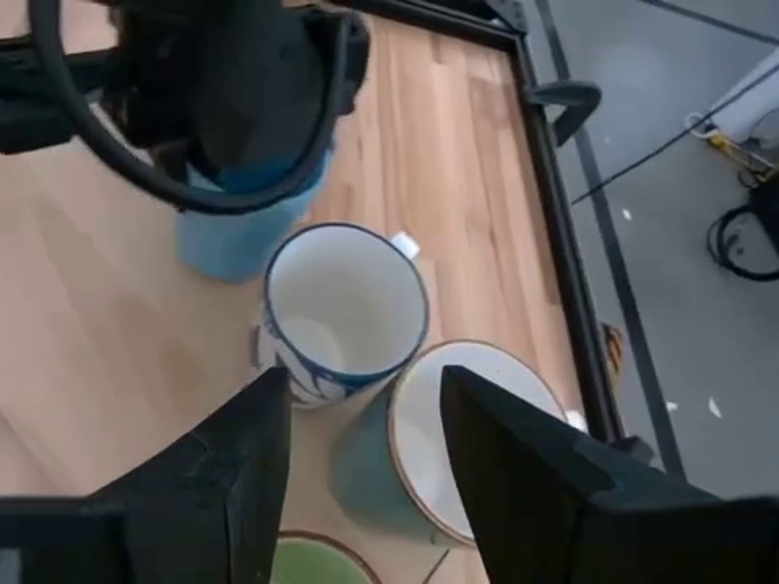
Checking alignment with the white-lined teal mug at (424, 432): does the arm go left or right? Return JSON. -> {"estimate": "right"}
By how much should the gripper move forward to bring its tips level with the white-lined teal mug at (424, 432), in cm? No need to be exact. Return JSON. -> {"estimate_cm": 11}
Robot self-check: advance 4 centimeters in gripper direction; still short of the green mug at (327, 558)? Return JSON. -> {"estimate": true}
